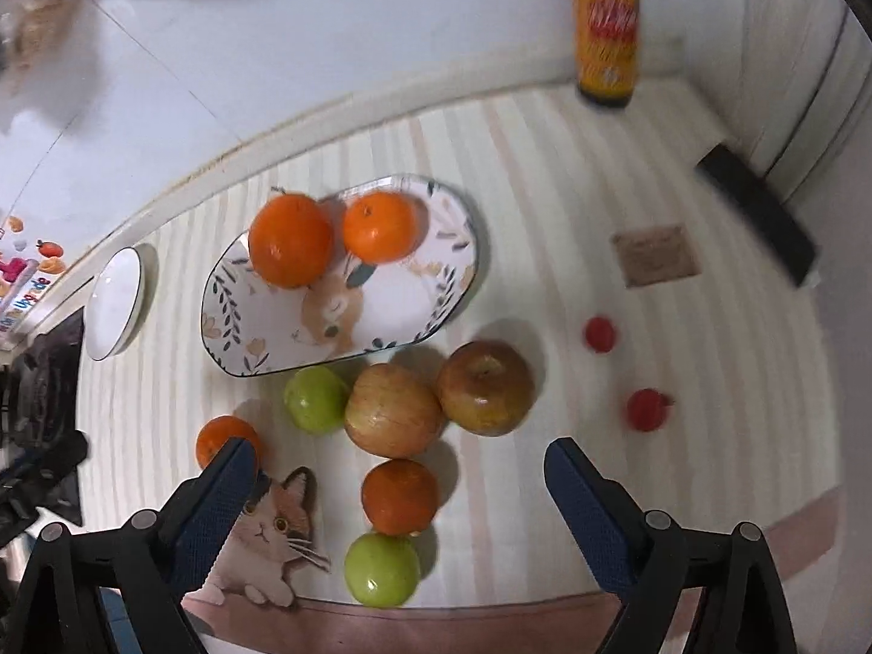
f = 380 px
From the camera's view, which side of the brown card at (654, 256) should I push, right or left, to slide it away from the green fruit at (315, 399)?
Answer: left
Viewing this photo upside down, on which side of the smaller orange at (379, 227) does the brown card at (654, 256) appear: left or right?
Answer: left
After applying np.flipud to the image, which would appear higher, the green fruit at (315, 399) or the smaller orange at (379, 227)?
Answer: the green fruit
